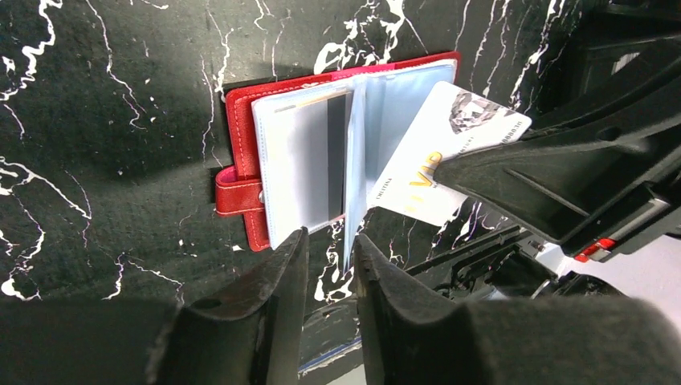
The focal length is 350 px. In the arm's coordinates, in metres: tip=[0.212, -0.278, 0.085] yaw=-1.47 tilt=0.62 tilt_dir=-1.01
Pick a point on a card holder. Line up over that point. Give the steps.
Card holder: pixel (244, 200)
Where the gripper would land: (270, 174)
Gap right in the image ≈ -0.016 m
Gap up in the image ≈ -0.012 m
Image right, in the arm's axes = (cos(yaw), sin(yaw)) = (cos(-1.47), sin(-1.47)) = (0.101, -0.995)
Image up, in the arm's axes = (-sin(yaw), cos(yaw)) = (0.995, 0.101)
Move = gap right × image right + gap up × image up = -0.016 × (0.101, -0.995) + (-0.012) × (0.995, 0.101) = (-0.014, 0.015) m
Goal = tip + move = (0.212, -0.278) + (-0.014, 0.015) = (0.198, -0.263) m
Length of the move = √((-0.014)² + 0.015²) = 0.021 m
Already lined up (within 0.02 m)? 0.021 ≥ 0.02, so no
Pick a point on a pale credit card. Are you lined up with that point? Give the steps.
Pale credit card: pixel (462, 123)
Where the gripper would land: (270, 174)
Gap right in the image ≈ 0.084 m
Gap up in the image ≈ 0.030 m
Image right, in the arm's axes = (cos(yaw), sin(yaw)) = (cos(-1.47), sin(-1.47)) = (0.101, -0.995)
Image up, in the arm's axes = (-sin(yaw), cos(yaw)) = (0.995, 0.101)
Move = gap right × image right + gap up × image up = 0.084 × (0.101, -0.995) + 0.030 × (0.995, 0.101) = (0.038, -0.081) m
Goal = tip + move = (0.212, -0.278) + (0.038, -0.081) = (0.250, -0.359) m
Length of the move = √(0.038² + (-0.081)²) = 0.089 m
Lined up (within 0.02 m)? 0.089 ≥ 0.02, so no
